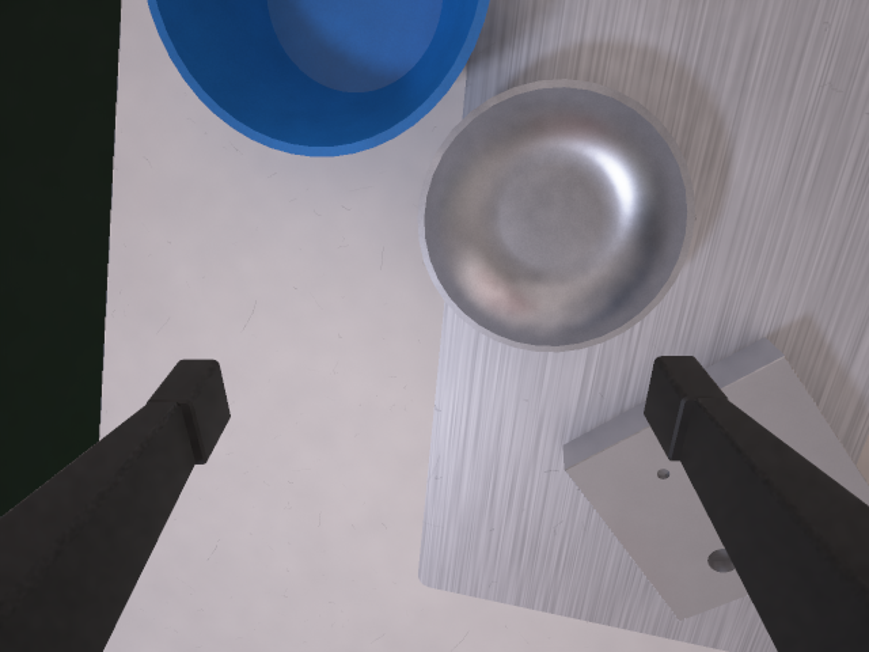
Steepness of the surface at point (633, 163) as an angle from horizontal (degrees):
38°
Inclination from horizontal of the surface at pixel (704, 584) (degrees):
0°
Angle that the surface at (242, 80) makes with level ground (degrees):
65°
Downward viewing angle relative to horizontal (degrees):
68°
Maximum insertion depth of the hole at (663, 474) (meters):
0.003 m
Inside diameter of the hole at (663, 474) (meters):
0.006 m
